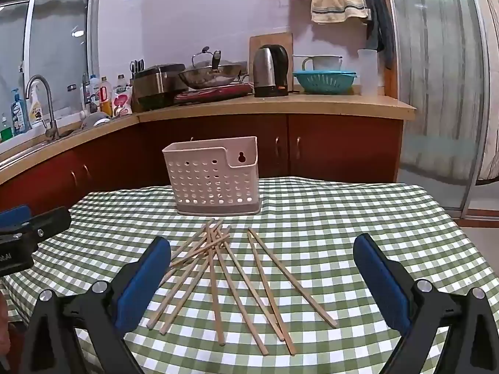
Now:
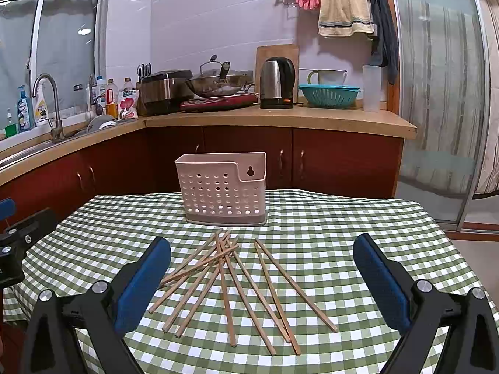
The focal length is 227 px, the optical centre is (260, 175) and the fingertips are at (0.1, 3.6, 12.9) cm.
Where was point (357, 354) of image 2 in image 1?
[359, 352]
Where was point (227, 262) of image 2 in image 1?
[217, 253]
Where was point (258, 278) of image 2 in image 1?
[250, 270]
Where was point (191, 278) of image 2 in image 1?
[179, 271]
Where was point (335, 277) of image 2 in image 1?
[334, 266]
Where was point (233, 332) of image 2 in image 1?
[221, 329]
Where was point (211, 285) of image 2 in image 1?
[200, 278]
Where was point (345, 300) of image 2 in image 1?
[345, 292]
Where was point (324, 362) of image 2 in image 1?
[322, 362]
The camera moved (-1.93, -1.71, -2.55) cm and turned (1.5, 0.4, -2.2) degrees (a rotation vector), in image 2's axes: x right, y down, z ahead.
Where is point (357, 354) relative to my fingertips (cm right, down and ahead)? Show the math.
In image 1: (359, 352)
Lens distortion: too large to triangulate
Depth by eye ≈ 19.1 cm
Right of the camera ≈ 11.7 cm
Down from the camera ≈ 21.6 cm
Offset = (right, down, depth) − fingertips = (11.7, 21.6, 19.1) − (0.1, 3.6, 12.9) = (11.6, 18.0, 6.2) cm
Between the fingers? no
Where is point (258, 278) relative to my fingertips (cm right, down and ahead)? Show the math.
In image 1: (250, 270)
Lens distortion: small
Without the rotation = (250, 270) rotated by (-1.5, -0.4, 2.2) degrees = (244, 277)
Shift in x = 244 − 258 = -14 px
Pixels from centre = 244 − 260 = -16 px
Depth = (focal length × move right − pixels from centre × move ahead) ÷ shift = (227 × (-1.93) − (-16) × (-2.55)) ÷ (-14) = (-438.11 − 40.8) ÷ (-14) = -478.91 ÷ (-14) = 34.2 cm
Right of the camera ≈ -0.5 cm
Down from the camera ≈ 16.7 cm
Offset = (right, down, depth) − fingertips = (-0.5, 16.7, 34.2) − (0.1, 3.6, 12.9) = (-0.6, 13.1, 21.3) cm
Between the fingers? no
